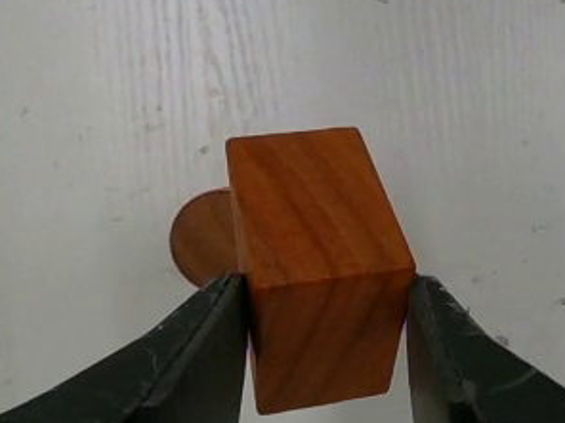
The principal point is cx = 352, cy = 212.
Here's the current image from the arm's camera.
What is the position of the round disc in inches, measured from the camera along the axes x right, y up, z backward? (-1.7, -0.3, -8.0)
